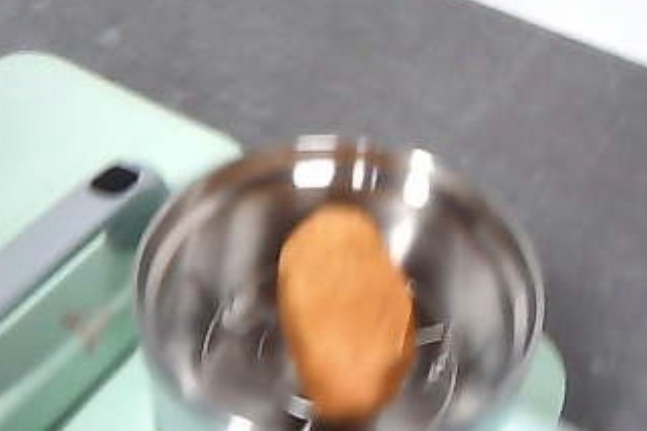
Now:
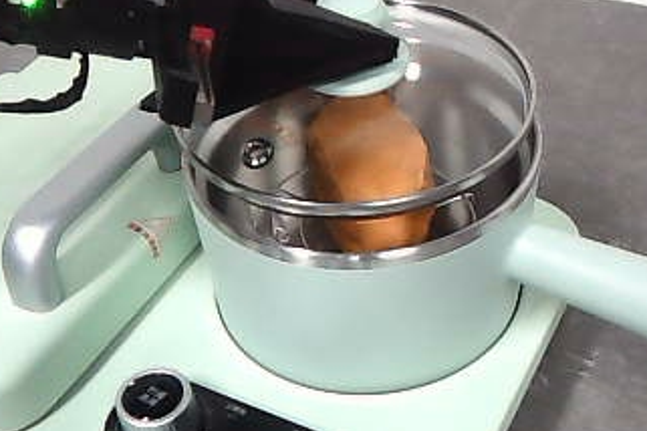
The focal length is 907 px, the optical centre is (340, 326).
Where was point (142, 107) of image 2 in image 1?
[94, 184]
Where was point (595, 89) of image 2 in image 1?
[599, 168]
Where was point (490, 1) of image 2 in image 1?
[500, 39]
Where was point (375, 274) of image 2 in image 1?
out of view
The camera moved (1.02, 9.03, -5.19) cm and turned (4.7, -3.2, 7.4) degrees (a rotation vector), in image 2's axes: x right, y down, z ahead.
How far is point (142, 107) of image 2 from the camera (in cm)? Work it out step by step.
Same point in image 1: (94, 184)
Lens distortion: small
Corrected for the turn = (94, 184) rotated by (-4.7, 3.2, -7.4) degrees = (138, 289)
Parallax in y = 289 - 107 = 182 px
Pixels from centre = 289 - 326 = -37 px
Depth = (focal length * move down - pixels from centre * move ahead) / parallax = (907 * 9.03 - (-37) * (-5.19)) / 182 = (8190.21 - 192.03) / 182 = 7998.18 / 182 = 43.9 cm
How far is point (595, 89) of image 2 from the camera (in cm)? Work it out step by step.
Same point in image 1: (599, 168)
Lens distortion: small
Corrected for the turn = (599, 168) rotated by (-4.7, 3.2, -7.4) degrees = (633, 206)
Parallax in y = 206 - 89 = 117 px
Pixels from centre = 206 - 326 = -120 px
Depth = (focal length * move down - pixels from centre * move ahead) / parallax = (907 * 9.03 - (-120) * (-5.19)) / 117 = (8190.21 - 622.8) / 117 = 7567.41 / 117 = 64.7 cm
